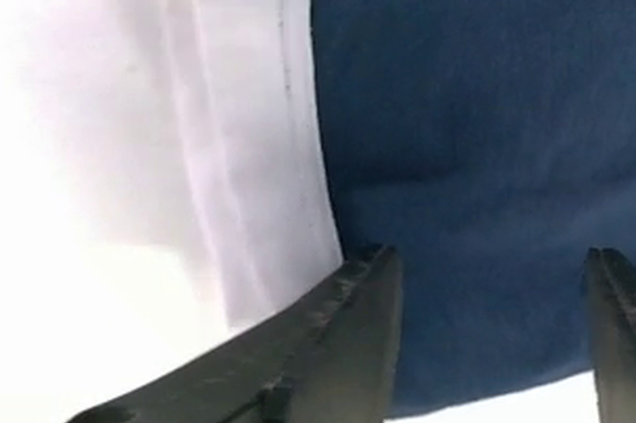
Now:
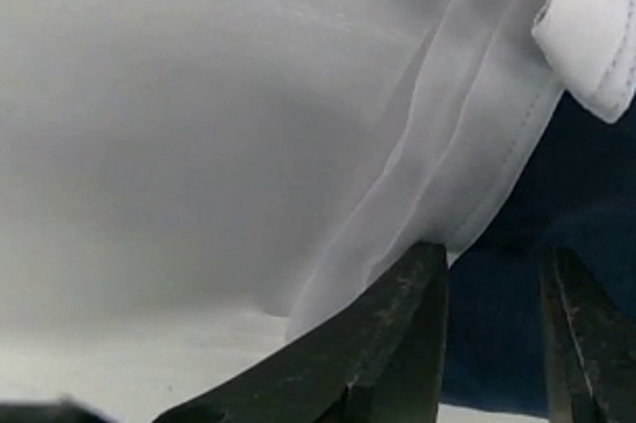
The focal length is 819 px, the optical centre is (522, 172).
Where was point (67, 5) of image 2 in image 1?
out of view
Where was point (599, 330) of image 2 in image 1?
on the gripper
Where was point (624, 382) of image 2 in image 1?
on the gripper
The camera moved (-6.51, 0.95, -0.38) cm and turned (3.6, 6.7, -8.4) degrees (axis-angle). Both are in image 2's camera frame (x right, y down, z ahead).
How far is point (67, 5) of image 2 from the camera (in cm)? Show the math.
Match in image 1: out of view, so can't triangulate
Estimated depth ≈ 10.4 cm
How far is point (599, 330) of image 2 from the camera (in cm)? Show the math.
Match in image 1: it moves with the camera, so can't triangulate
Estimated depth ≈ 9.9 cm
